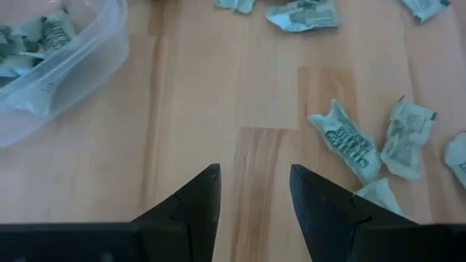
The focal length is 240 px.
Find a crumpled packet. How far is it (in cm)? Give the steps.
Pixel: (346, 138)
Edges: (325, 115), (379, 174)
Size in pixels = sqrt((379 - 325)^2 + (174 - 115)^2) = 80 px
Real size: about 5.0 cm
Distance from the camera = focal length * real size / size in pixels = 240 * 5.0 / 80 = 15.0 cm
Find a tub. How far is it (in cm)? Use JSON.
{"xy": [51, 59], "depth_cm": 11.1}
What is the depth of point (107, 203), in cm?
14.1
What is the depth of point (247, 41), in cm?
17.3
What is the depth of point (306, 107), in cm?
16.4
